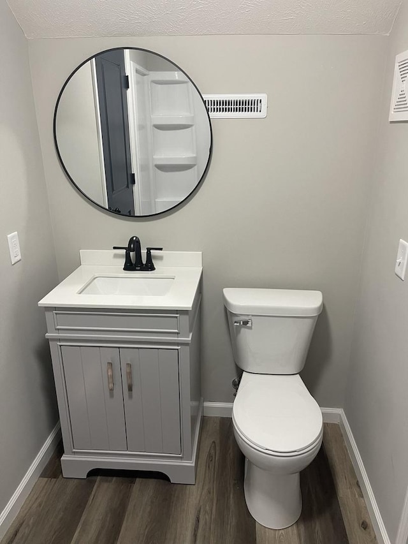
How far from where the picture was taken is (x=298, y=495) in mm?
1753

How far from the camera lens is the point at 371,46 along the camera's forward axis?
5.62 feet

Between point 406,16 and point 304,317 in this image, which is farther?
point 304,317

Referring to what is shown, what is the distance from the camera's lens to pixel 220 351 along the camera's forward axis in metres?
2.22

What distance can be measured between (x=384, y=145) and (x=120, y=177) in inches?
45.2

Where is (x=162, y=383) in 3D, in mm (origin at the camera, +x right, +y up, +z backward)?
(-175, -467, -1774)

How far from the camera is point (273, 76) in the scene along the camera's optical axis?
179cm

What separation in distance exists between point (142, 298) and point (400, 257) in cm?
98

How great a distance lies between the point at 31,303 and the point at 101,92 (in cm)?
98

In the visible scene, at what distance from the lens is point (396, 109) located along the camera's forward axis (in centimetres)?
158

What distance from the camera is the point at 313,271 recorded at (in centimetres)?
204

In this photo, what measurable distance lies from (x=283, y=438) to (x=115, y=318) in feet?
2.56

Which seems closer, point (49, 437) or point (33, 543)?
point (33, 543)

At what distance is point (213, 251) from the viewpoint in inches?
80.9

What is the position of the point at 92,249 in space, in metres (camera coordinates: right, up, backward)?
(-0.55, 0.11, -2.10)

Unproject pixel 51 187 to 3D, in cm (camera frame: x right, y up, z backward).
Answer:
(-72, 40, -201)

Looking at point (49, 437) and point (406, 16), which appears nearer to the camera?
point (406, 16)

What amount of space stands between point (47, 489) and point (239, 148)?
1.74 m

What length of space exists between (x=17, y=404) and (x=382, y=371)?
151cm

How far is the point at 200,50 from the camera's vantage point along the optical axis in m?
1.77

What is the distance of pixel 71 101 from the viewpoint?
1864mm
